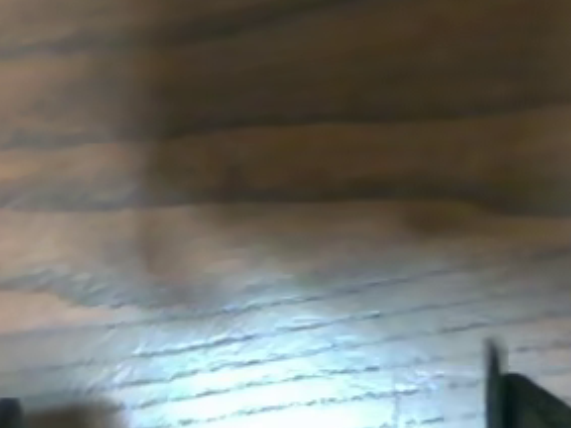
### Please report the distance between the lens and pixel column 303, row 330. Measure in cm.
13.3 centimeters.

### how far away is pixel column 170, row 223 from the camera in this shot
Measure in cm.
13.1 centimeters.

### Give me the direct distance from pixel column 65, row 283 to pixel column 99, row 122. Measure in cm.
3.5 centimeters.

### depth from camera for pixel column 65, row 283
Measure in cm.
13.4 centimeters.

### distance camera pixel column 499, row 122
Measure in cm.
12.4 centimeters.

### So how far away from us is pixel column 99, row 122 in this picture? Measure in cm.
12.9 centimeters.

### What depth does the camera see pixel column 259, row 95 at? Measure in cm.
12.6 centimeters.

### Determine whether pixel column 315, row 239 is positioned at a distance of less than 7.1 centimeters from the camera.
No.

